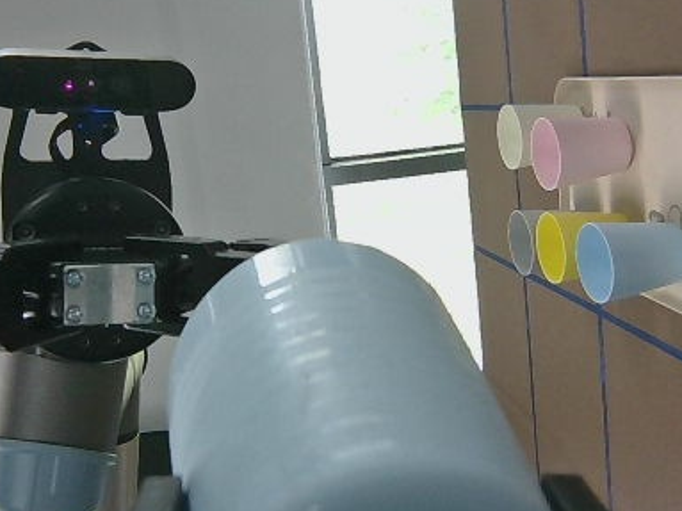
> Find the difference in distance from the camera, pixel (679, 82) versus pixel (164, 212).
42.1 cm
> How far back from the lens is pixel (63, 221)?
31.2 cm
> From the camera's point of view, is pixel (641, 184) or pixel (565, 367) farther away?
pixel (565, 367)
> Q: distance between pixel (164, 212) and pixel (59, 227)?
4.1 cm
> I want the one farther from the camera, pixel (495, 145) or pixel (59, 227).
pixel (495, 145)
